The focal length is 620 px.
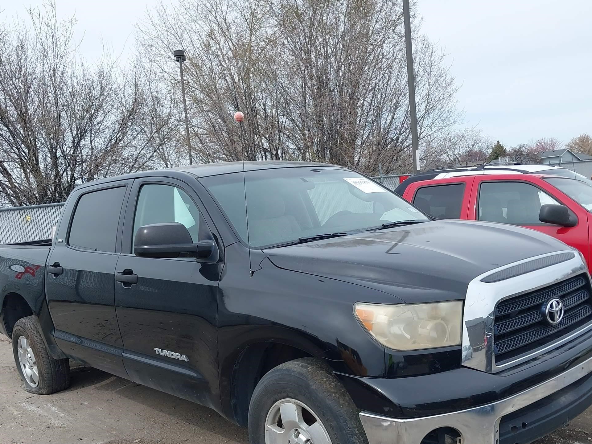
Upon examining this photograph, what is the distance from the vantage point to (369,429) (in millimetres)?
2689

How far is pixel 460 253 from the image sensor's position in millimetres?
3157

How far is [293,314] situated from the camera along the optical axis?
2.99m

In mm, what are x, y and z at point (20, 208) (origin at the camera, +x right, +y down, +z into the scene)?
(-4799, -242, 10564)

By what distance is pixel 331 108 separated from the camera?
1799cm

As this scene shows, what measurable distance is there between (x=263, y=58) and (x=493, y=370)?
16.2 metres

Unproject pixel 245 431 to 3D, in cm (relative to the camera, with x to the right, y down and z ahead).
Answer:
(-37, 152, 443)

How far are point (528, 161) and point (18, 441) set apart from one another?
27.6m

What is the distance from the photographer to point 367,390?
2.69 m

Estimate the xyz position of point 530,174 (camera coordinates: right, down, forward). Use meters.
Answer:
(2.36, -0.47, 6.41)

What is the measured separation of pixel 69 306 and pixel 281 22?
581 inches

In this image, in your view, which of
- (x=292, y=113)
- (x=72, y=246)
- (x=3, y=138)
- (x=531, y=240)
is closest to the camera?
(x=531, y=240)

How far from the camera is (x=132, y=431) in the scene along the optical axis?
15.0 ft

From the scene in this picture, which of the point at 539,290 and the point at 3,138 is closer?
the point at 539,290

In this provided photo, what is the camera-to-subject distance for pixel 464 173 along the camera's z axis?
6902 mm

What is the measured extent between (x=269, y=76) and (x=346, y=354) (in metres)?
15.9

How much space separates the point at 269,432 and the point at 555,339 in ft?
4.97

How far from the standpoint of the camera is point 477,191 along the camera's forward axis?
6632 millimetres

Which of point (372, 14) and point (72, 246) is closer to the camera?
point (72, 246)

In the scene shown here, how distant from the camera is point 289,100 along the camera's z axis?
18177 mm

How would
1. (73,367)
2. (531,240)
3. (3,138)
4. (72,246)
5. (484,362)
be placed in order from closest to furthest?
1. (484,362)
2. (531,240)
3. (72,246)
4. (73,367)
5. (3,138)

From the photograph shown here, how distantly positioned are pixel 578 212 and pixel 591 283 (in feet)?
8.76

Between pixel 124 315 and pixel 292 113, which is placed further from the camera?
pixel 292 113
